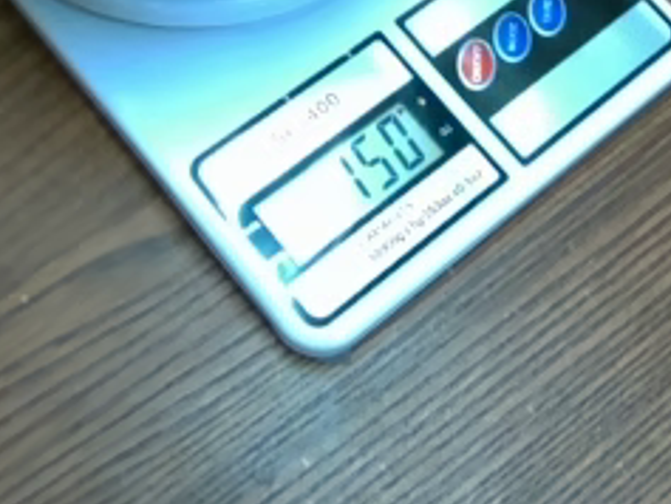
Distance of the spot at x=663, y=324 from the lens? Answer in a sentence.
The spot at x=663, y=324 is at a depth of 0.252 m.
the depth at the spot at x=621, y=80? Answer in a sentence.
The spot at x=621, y=80 has a depth from the camera of 0.260 m.
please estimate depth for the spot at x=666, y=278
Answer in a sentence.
The spot at x=666, y=278 has a depth from the camera of 0.256 m.
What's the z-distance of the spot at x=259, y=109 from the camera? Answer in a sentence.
The z-distance from the camera to the spot at x=259, y=109 is 0.248 m.
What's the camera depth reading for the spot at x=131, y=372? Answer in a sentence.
The distance between the lens and the spot at x=131, y=372 is 0.245 m.
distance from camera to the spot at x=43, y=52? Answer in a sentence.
The spot at x=43, y=52 has a depth from the camera of 0.278 m.
